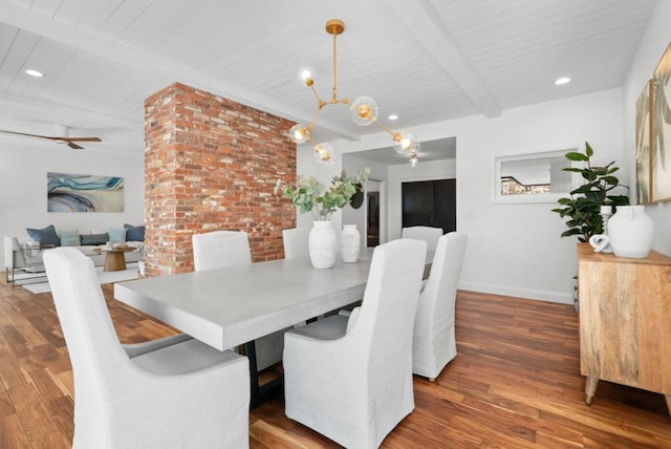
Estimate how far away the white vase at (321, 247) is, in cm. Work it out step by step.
Edge pixels: (321, 221), (323, 269)
Physical size ≈ 31.3 cm
Size in pixels = √((323 − 321)² + (269 − 221)²) = 48 px
Focal length ≈ 320 px
Depth = focal length × physical size ÷ size in pixels = 320 × 31.3 ÷ 48 = 208.7 cm
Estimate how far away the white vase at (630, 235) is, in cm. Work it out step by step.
Edge pixels: (630, 205), (630, 258)
Physical size ≈ 27.6 cm
Size in pixels = 258 − 205 = 53 px
Depth = focal length × physical size ÷ size in pixels = 320 × 27.6 ÷ 53 = 166.6 cm
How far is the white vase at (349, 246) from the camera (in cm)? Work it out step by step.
Edge pixels: (350, 224), (350, 263)
Physical size ≈ 28.2 cm
Size in pixels = 263 − 224 = 39 px
Depth = focal length × physical size ÷ size in pixels = 320 × 28.2 ÷ 39 = 231.4 cm
